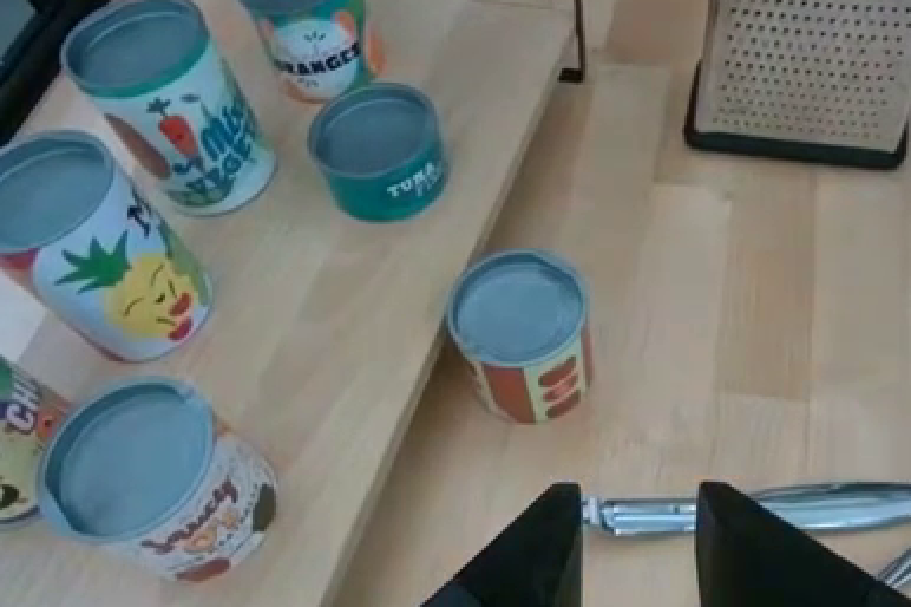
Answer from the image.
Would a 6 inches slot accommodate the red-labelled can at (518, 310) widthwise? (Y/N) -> Y
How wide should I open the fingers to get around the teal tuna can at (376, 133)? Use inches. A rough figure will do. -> 2 inches
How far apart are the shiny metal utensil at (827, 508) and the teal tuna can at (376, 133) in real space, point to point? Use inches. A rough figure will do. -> 11 inches
